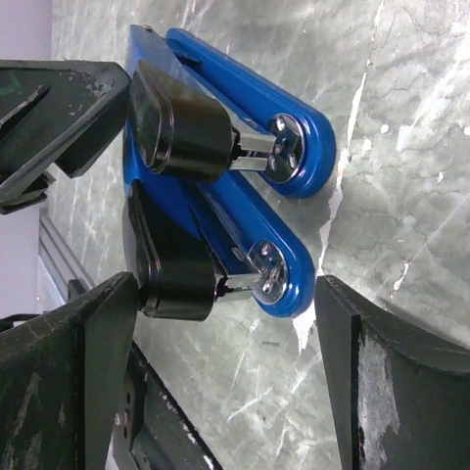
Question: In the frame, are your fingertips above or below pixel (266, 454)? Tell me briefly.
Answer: In the frame, the fingertips are above pixel (266, 454).

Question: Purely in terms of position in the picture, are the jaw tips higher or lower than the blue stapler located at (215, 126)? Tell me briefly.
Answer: In the picture, the jaw tips appear lower than the blue stapler located at (215, 126).

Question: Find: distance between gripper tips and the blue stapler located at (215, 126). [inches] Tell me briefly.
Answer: Around 2.1 inches, I'd say.

